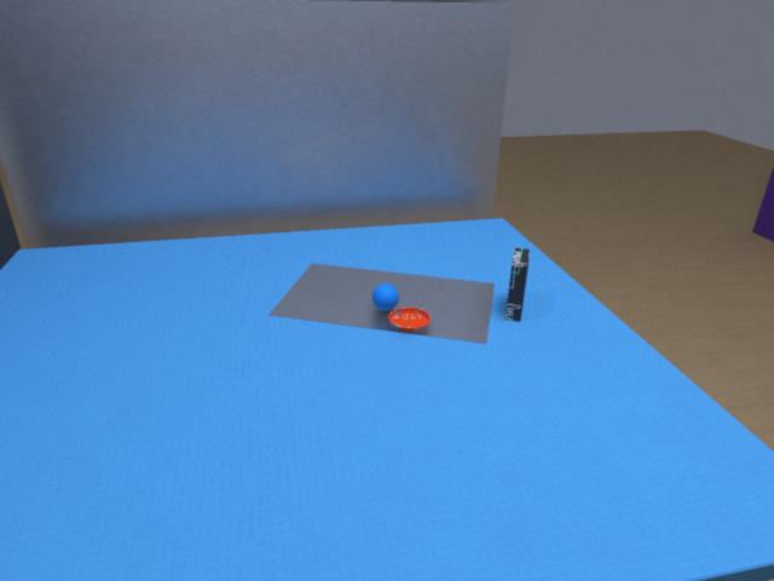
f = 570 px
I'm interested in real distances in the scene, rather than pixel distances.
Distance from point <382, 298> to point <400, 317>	4.7 centimetres
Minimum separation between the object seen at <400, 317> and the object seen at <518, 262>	13.4 centimetres
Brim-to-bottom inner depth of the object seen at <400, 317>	1.0 centimetres
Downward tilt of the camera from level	27°
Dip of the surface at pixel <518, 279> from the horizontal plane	90°
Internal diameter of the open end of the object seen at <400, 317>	6.9 centimetres
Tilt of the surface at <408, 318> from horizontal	2°
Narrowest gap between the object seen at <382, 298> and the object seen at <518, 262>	19.0 centimetres
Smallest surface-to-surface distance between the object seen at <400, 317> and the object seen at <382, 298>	0.9 centimetres
